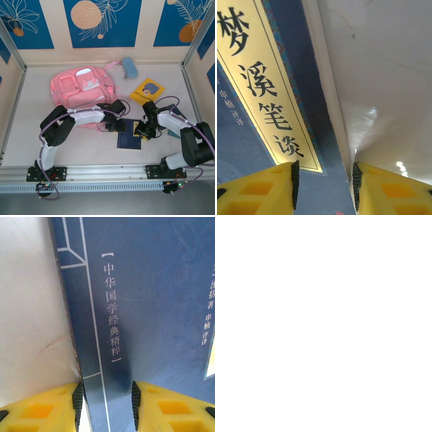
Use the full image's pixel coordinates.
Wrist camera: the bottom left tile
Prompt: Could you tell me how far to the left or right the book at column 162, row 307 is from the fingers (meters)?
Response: 0.027 m to the right

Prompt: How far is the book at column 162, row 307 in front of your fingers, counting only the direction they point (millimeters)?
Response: 12 mm

